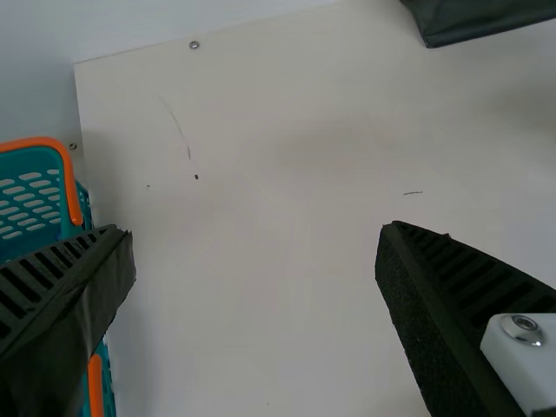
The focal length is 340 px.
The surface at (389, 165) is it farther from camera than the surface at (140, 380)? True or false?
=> true
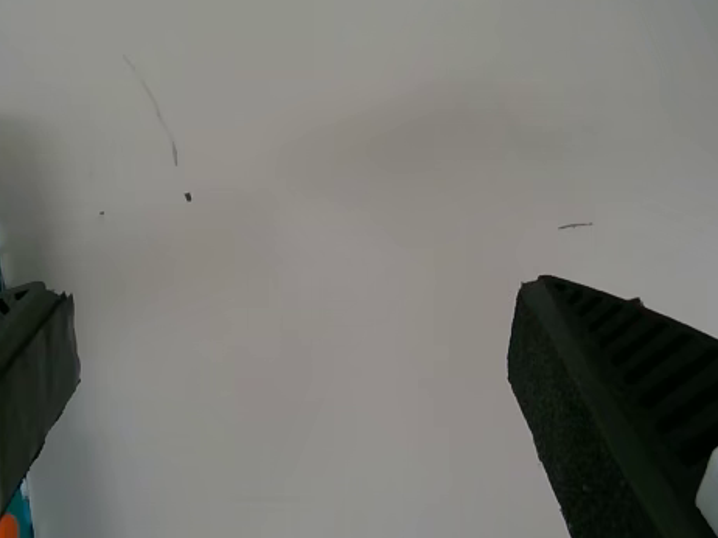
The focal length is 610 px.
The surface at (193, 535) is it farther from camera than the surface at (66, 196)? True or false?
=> false
